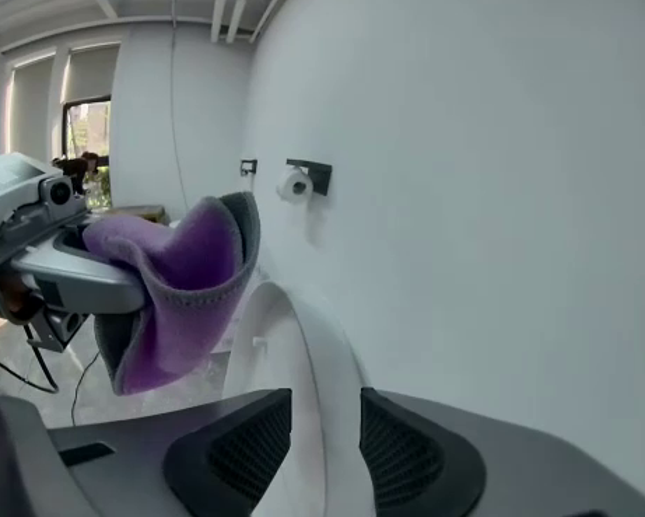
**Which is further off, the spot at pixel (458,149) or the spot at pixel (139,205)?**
the spot at pixel (139,205)

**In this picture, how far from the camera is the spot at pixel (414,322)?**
383 mm

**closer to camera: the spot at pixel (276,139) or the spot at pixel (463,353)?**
the spot at pixel (463,353)

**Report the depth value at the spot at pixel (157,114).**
1781 mm

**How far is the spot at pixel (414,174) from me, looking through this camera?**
384 mm

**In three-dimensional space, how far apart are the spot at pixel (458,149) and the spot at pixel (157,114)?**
2892 mm

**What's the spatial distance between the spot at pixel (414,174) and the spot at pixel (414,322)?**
289 mm

